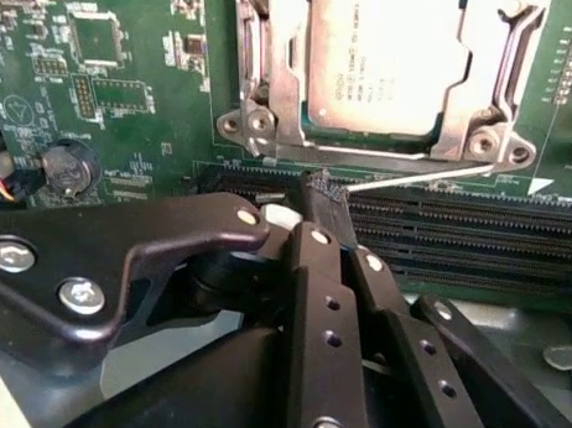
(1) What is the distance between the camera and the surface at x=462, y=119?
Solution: Roughly 146 millimeters.
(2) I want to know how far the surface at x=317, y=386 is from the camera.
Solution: Roughly 70 millimeters.
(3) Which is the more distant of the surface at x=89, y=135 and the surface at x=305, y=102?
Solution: The surface at x=89, y=135.
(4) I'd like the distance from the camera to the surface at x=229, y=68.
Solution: Roughly 159 millimeters.
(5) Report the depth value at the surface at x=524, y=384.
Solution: Roughly 101 millimeters.
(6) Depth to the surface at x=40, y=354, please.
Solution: Roughly 67 millimeters.
